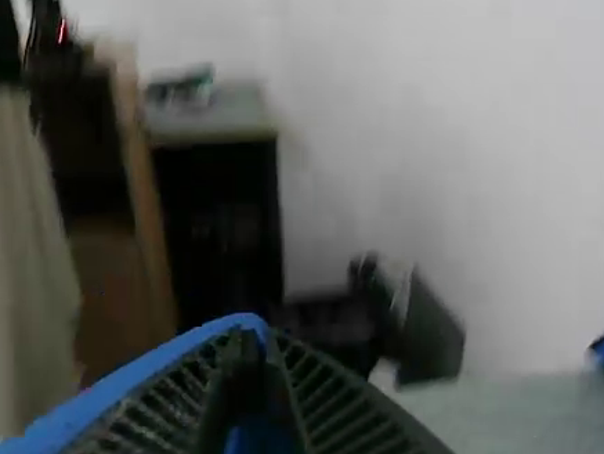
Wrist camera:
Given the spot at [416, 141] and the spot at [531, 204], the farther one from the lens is the spot at [416, 141].
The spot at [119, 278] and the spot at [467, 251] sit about 0.619 metres from each other.
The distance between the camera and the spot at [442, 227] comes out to 1.172 metres.
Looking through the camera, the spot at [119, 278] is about 1.113 metres away.
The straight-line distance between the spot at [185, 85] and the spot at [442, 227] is 0.647 metres.
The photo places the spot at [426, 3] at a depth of 1.091 metres.
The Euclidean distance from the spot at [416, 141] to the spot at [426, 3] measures 0.248 metres.
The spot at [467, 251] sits 1.111 metres from the camera.
